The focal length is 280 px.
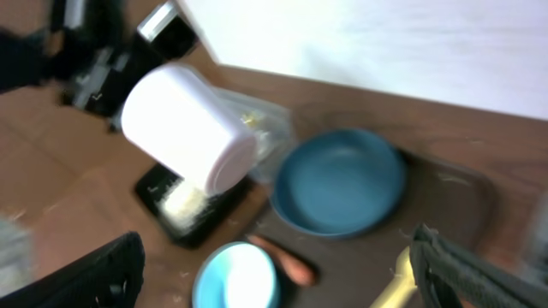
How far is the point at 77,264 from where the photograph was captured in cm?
6.7

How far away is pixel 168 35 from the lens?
0.883 ft

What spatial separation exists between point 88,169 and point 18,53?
746 mm

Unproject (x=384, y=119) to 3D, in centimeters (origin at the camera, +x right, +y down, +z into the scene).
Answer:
(21.7, -6.4, 53.3)

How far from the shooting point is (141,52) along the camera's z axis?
254 millimetres

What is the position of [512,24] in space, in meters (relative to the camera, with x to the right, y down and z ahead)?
(0.307, -0.163, 0.351)

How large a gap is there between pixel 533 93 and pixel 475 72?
0.078 meters

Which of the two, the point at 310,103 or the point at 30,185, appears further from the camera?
the point at 30,185

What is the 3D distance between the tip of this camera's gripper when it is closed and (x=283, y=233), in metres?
0.374

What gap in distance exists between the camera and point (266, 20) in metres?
0.673

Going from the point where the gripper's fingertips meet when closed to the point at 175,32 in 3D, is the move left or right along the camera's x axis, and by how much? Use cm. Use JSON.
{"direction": "left", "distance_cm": 9.4}

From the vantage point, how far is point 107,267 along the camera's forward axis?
0.074m

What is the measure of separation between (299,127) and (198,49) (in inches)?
24.60

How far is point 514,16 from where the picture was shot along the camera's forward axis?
1.130ft

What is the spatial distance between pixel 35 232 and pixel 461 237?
102.2 centimetres

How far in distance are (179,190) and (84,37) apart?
409mm

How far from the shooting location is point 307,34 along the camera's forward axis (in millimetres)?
613

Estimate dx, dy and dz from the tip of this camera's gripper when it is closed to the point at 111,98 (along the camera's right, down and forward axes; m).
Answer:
(-0.145, -0.084, 0.157)

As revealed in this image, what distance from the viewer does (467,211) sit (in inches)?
14.30

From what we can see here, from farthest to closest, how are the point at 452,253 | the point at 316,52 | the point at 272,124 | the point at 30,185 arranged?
the point at 30,185, the point at 316,52, the point at 272,124, the point at 452,253

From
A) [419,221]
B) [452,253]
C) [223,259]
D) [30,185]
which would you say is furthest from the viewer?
[30,185]

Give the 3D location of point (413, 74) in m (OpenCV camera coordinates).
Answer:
(0.259, -0.143, 0.501)

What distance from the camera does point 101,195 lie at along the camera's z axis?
0.774m

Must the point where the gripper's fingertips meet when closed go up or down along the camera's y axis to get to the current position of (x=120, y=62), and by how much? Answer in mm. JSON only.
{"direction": "up", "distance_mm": 113}

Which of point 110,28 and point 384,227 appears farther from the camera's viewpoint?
point 384,227

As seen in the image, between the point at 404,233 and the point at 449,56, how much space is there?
285 millimetres

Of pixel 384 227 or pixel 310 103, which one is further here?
pixel 310 103
